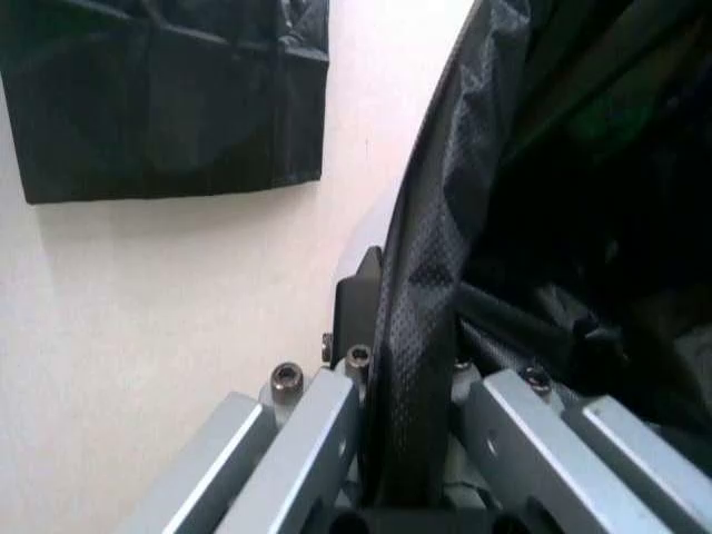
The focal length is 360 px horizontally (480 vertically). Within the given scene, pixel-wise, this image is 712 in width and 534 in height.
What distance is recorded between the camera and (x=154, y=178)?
34.3 cm

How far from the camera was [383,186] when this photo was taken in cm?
57.2

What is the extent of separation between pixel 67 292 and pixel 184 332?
0.401 ft

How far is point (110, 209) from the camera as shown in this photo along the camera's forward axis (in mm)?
363

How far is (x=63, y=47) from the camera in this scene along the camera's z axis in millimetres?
277

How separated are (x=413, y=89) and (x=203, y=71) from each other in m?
0.32

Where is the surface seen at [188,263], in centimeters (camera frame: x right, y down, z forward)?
(-19.4, -0.6, 42.4)

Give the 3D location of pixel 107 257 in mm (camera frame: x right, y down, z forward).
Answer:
(-255, -9, 372)

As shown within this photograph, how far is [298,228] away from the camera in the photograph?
502mm

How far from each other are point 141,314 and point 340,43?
34.5cm

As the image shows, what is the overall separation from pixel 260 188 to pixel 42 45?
20.2 cm

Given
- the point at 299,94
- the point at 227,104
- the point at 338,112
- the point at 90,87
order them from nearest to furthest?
the point at 90,87 < the point at 227,104 < the point at 299,94 < the point at 338,112

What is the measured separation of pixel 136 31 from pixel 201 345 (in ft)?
0.90

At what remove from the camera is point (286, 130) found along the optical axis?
0.42 metres

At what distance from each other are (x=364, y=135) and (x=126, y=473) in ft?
1.50

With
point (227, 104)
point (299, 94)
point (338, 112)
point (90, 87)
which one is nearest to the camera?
point (90, 87)

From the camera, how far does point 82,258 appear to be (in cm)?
35.9

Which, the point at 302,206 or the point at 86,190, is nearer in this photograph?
the point at 86,190

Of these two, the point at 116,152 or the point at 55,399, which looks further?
the point at 55,399

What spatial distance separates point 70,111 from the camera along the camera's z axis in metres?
0.29

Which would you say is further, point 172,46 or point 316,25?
point 316,25

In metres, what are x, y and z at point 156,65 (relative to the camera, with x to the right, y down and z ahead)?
(-0.175, -0.136, 0.318)

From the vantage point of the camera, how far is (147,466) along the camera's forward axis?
0.46 metres
